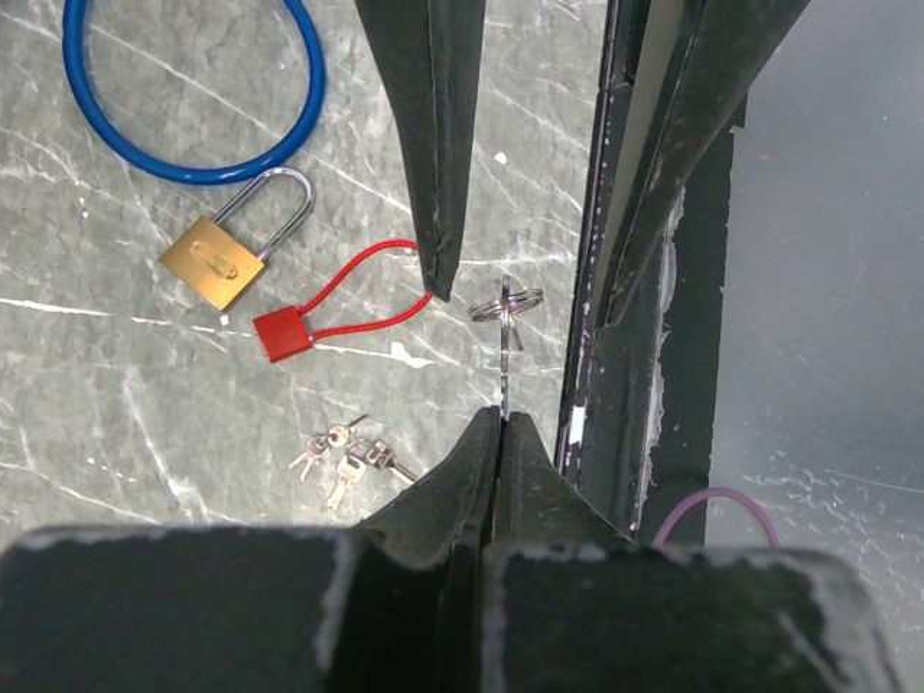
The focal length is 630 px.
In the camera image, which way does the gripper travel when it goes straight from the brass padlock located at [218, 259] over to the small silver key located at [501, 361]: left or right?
right
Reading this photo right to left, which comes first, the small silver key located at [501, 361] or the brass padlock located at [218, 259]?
the small silver key
